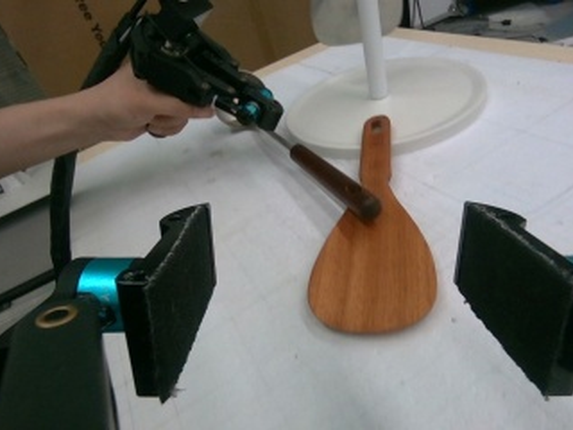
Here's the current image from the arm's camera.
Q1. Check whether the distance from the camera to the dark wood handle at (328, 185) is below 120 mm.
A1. no

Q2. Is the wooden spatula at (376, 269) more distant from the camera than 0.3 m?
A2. no

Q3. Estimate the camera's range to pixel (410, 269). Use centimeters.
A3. around 22.5 cm

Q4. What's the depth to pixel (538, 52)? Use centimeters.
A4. around 41.3 cm

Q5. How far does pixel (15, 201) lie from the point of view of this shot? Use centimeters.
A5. around 196.0 cm

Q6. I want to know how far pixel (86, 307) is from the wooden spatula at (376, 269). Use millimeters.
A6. around 190 mm

